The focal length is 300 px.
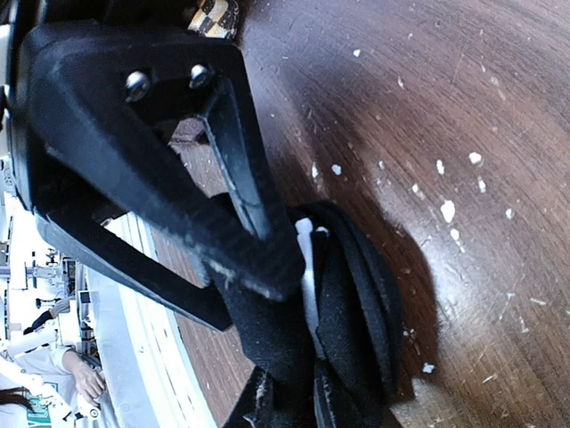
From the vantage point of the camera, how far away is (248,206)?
0.281 feet

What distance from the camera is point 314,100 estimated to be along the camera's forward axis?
0.107 metres

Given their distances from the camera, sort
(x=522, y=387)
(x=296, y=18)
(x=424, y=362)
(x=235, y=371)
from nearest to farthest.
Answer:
(x=522, y=387) < (x=424, y=362) < (x=296, y=18) < (x=235, y=371)

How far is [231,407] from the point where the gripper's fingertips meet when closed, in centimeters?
8.5

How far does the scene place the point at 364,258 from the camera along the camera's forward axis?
83 millimetres

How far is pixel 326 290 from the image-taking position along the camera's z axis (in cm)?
8.2

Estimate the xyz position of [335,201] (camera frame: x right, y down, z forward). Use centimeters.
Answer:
(1.5, -0.3, 9.9)

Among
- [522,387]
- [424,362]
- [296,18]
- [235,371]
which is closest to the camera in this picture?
[522,387]

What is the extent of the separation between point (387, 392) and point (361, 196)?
0.061 meters

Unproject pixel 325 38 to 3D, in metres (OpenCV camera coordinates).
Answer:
(0.014, -0.066, 0.103)

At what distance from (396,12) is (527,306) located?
94 mm

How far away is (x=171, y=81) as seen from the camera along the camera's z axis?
0.237 feet

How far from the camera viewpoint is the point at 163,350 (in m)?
0.217

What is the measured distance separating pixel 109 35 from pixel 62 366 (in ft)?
3.496

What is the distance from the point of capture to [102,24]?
0.199 ft

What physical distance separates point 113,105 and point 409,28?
0.283 ft

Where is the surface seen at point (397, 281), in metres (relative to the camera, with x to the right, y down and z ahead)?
(0.031, 0.020, 0.082)

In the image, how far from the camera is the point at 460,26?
6.6 centimetres

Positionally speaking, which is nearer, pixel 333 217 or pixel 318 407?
pixel 318 407

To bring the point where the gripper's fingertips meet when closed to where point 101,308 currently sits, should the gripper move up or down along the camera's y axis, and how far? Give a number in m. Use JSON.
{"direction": "down", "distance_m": 0.119}

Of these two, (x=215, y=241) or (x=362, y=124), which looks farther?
(x=362, y=124)

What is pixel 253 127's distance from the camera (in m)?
0.090

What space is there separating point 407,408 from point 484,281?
46 mm

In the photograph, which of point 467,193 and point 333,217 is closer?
point 467,193

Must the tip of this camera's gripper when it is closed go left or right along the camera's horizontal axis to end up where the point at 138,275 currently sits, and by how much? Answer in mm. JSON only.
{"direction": "left", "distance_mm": 46}

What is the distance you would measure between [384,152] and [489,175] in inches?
1.27

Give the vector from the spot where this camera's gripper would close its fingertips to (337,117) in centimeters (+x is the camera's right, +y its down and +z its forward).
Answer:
(1.5, -8.7, 0.7)
